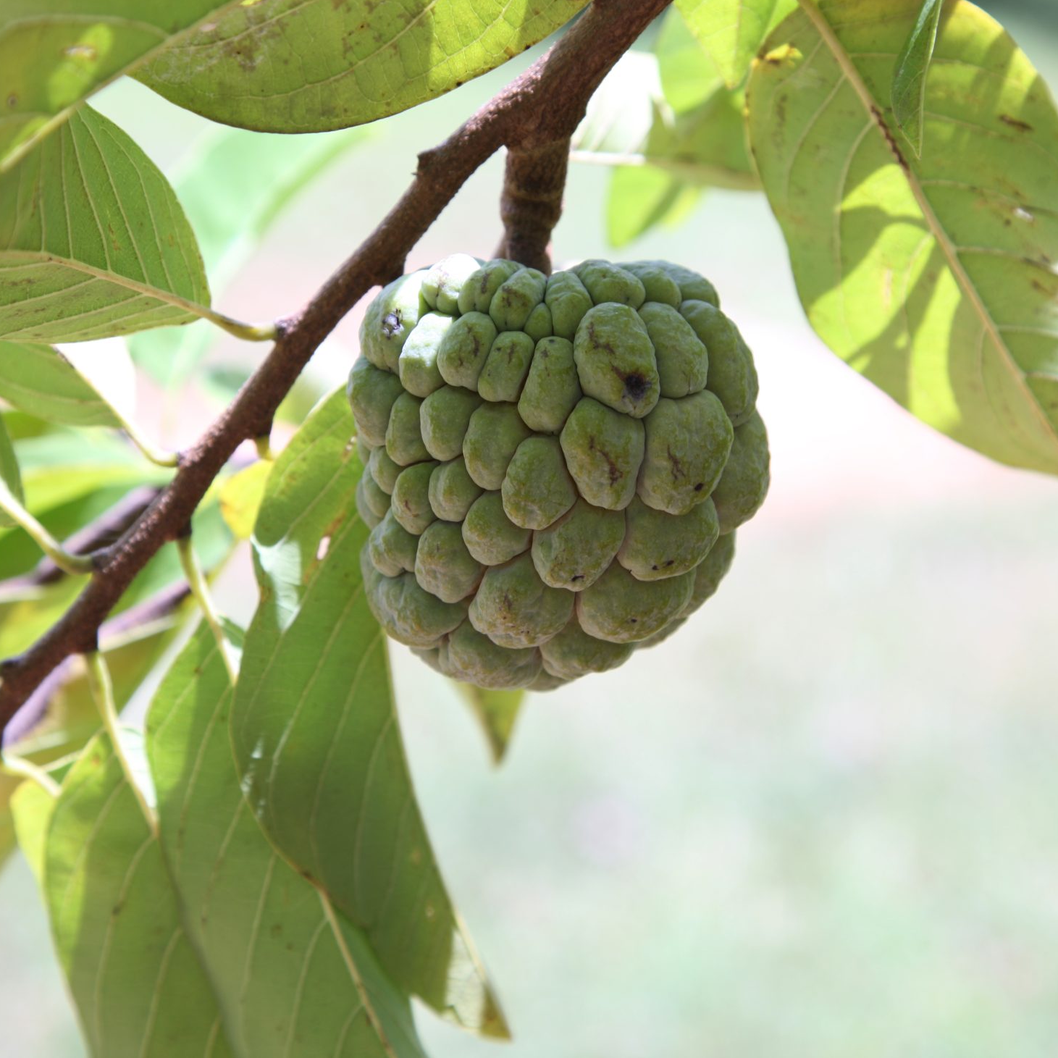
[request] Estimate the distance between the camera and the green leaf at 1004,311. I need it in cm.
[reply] 34.3 cm
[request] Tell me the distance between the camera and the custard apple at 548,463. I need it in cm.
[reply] 30.0 cm
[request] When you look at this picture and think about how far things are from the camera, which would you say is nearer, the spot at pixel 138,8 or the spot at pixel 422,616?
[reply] the spot at pixel 138,8
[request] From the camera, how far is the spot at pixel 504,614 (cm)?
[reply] 30.6 cm
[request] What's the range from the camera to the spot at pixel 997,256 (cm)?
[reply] 33.9 cm
